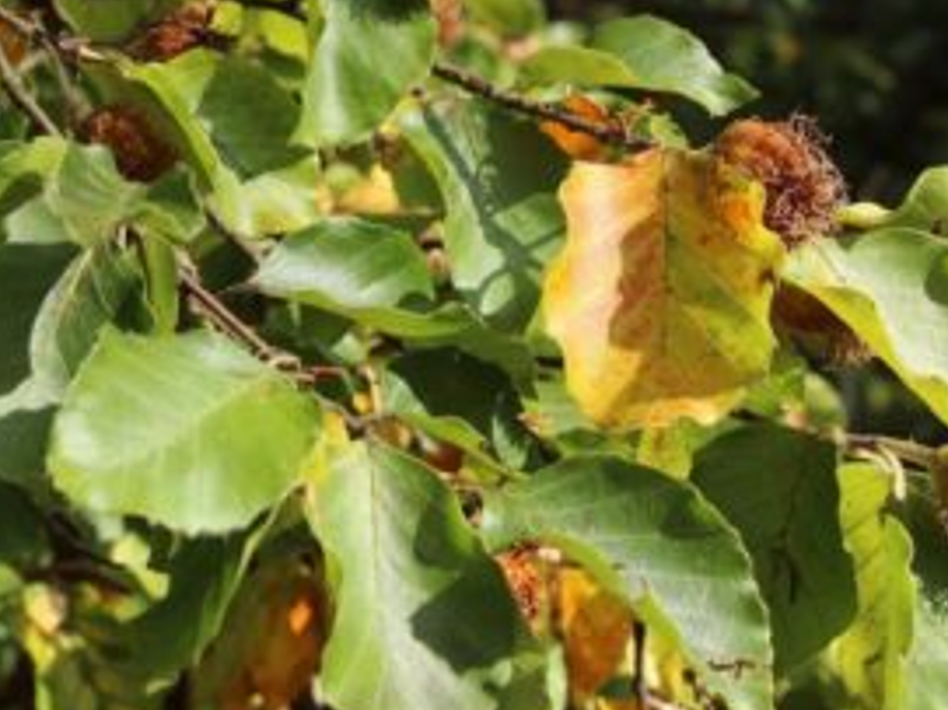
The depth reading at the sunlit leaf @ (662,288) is 618 mm.
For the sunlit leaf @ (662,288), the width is 51 mm.
